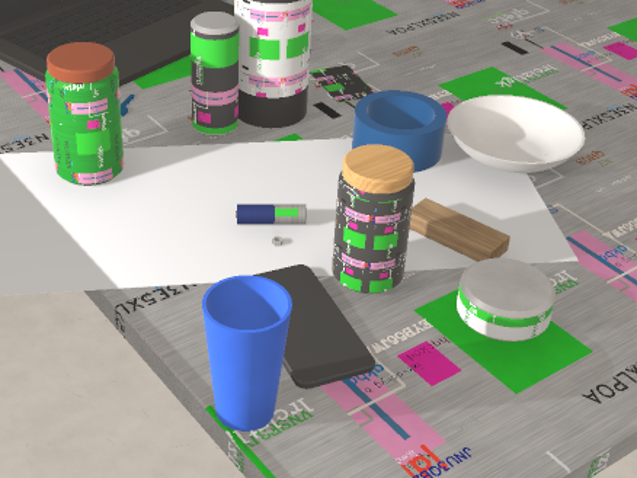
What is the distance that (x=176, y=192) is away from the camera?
113.2 cm

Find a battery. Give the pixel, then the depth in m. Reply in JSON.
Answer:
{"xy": [271, 214], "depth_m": 1.079}

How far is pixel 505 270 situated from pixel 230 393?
0.301 meters

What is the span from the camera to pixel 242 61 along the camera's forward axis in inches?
47.85

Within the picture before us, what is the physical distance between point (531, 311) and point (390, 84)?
1.589ft

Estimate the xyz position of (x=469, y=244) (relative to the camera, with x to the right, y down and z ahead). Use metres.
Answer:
(0.146, 0.006, 1.057)

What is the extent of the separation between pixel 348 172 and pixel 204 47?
300 millimetres

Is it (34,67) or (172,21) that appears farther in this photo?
(172,21)

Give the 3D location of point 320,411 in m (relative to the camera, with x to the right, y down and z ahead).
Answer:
(0.002, 0.141, 0.885)

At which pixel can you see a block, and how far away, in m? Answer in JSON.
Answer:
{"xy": [457, 231], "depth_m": 1.067}

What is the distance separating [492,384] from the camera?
3.029 feet

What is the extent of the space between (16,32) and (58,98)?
0.372m

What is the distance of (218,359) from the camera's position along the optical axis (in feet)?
2.682

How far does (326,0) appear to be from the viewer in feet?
5.087

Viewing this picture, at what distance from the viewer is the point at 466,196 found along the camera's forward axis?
3.783 ft

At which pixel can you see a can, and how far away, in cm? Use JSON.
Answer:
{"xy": [505, 300], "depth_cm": 96.0}

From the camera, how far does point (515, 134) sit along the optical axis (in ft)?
4.124

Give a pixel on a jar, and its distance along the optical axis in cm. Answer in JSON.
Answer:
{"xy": [373, 218], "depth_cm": 95.4}

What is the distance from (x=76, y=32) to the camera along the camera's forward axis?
1400 mm
